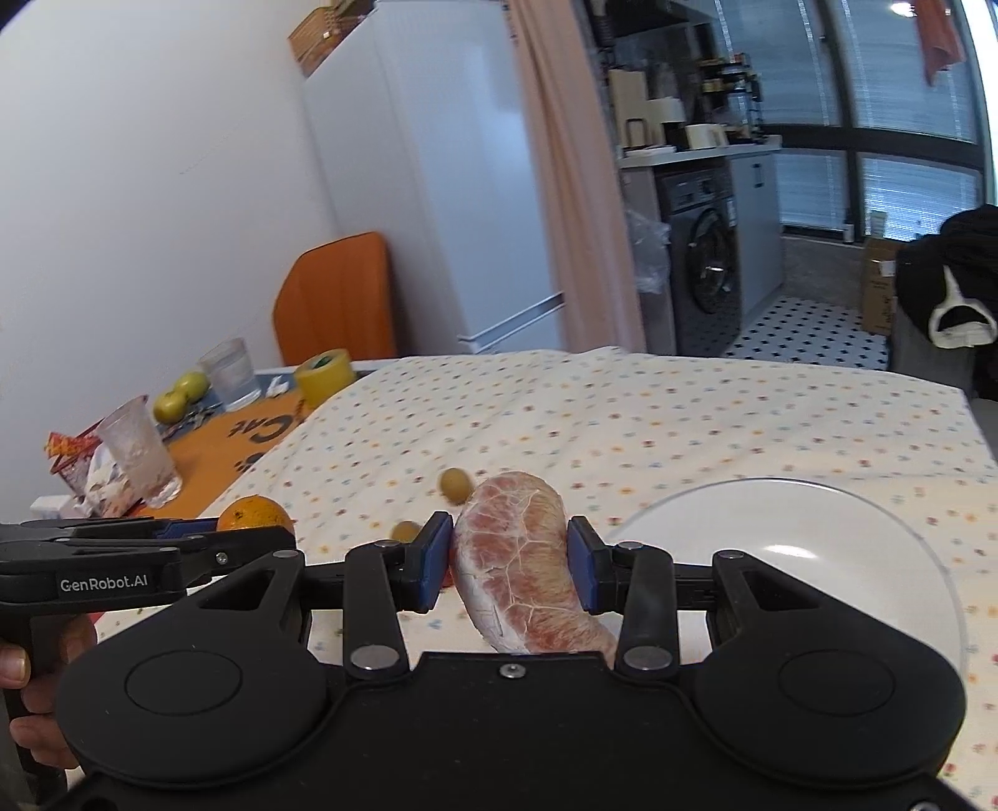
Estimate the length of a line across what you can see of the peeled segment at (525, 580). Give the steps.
Real span ≈ 2.8 cm
Endpoints: (464, 604), (567, 564)
Span in the image = √((567 - 464)² + (604 - 564)²) = 110 px
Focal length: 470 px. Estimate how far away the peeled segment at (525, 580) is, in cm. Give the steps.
Depth = focal length × real span / span in the image = 470 × 2.8 / 110 = 12.0 cm
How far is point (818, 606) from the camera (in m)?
0.062
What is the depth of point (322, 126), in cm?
106.5
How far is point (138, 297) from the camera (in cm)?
93.8
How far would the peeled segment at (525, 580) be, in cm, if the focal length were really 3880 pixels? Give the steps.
Depth = focal length × real span / span in the image = 3880 × 2.8 / 110 = 98.8 cm
